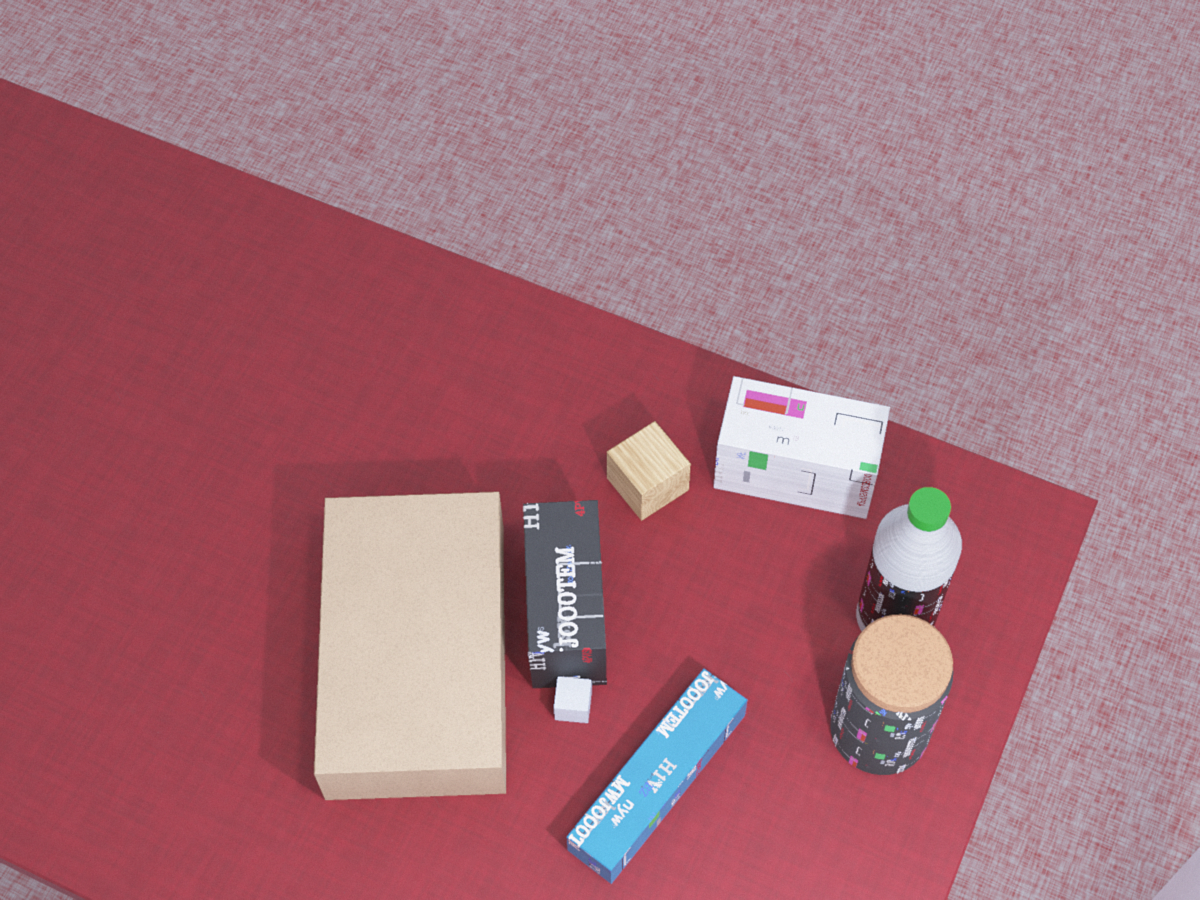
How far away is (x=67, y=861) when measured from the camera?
4.816ft

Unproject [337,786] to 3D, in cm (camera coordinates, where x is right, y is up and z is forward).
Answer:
(-20.2, -25.8, 146.1)

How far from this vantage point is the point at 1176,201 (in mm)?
2858

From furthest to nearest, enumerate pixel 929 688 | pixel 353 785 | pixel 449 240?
1. pixel 449 240
2. pixel 353 785
3. pixel 929 688

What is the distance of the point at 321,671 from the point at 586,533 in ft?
0.766

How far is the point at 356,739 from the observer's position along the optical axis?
144.6 cm

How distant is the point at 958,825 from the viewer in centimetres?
147.4

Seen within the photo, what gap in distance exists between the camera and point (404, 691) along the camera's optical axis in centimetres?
146.4

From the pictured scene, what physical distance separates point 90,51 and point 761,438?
1856mm

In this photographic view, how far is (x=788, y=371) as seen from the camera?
2.724m

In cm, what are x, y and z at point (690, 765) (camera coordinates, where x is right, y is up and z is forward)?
(6.9, -24.2, 146.0)

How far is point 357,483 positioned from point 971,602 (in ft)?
1.721

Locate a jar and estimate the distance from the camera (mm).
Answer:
(891, 694), 1368 mm

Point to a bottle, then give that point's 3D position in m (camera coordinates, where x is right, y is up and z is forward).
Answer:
(911, 560), at (0.231, -0.082, 1.412)

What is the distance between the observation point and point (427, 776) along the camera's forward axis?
1.447 m

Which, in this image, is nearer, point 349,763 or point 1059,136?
point 349,763

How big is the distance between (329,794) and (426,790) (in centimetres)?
7.5

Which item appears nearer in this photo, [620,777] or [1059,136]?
[620,777]

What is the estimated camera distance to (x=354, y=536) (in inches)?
60.14
